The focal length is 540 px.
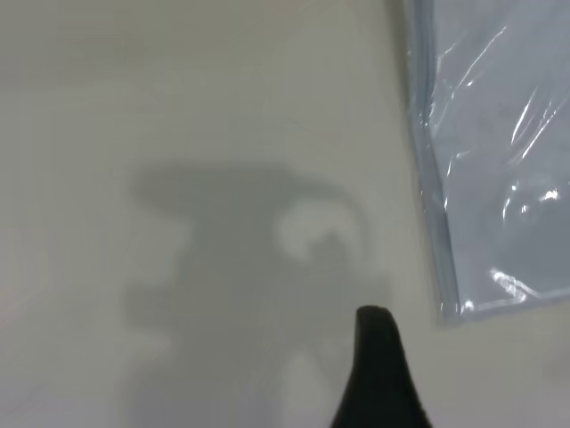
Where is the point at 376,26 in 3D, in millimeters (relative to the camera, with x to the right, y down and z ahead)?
(53, -121, 342)

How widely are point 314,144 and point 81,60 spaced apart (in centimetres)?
14.6

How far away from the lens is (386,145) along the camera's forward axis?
34.3cm

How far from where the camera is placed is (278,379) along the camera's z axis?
0.34 m

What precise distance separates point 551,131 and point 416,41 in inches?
4.14

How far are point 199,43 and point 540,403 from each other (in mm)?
313

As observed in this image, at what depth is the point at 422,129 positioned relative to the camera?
34.5cm

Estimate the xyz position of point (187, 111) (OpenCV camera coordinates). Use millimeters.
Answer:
(-62, -66, 330)

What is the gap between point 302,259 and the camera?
13.31 inches

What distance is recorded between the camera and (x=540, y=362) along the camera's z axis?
0.36 meters

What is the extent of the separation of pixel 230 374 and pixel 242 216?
0.317ft

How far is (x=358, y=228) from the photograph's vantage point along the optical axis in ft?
1.12

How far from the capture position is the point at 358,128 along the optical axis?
341 millimetres

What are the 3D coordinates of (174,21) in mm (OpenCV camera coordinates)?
(-70, -119, 329)

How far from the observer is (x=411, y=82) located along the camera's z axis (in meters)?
0.34

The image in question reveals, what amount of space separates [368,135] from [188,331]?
16.3cm

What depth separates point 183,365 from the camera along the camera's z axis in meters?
0.33

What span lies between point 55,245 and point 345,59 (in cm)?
20.7
